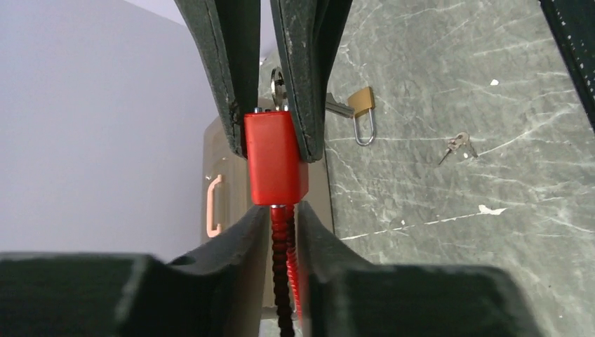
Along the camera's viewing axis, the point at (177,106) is 0.811 m out.
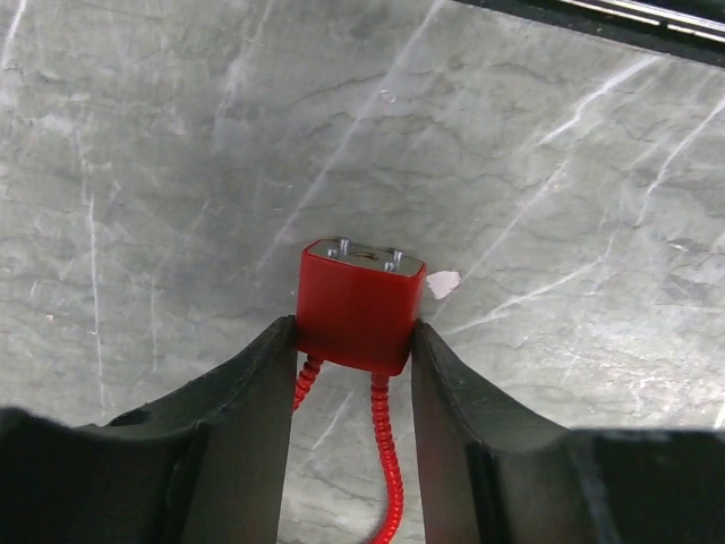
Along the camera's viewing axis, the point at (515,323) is 0.144 m out.
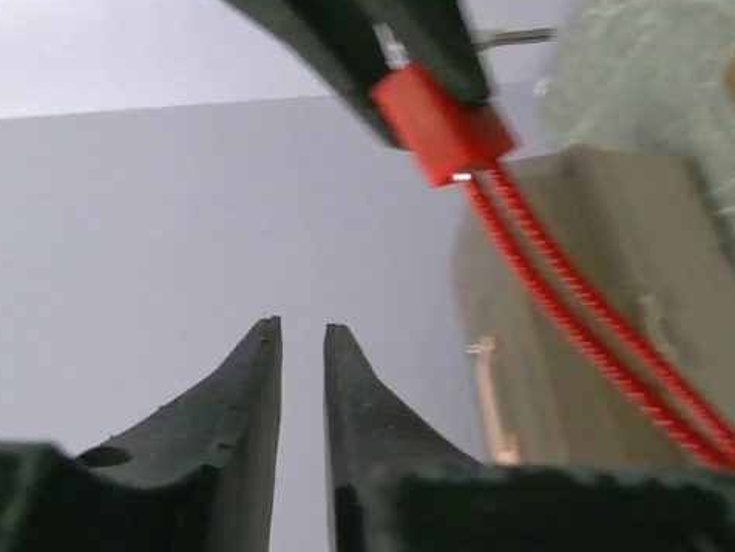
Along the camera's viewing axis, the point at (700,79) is 0.632 m out.
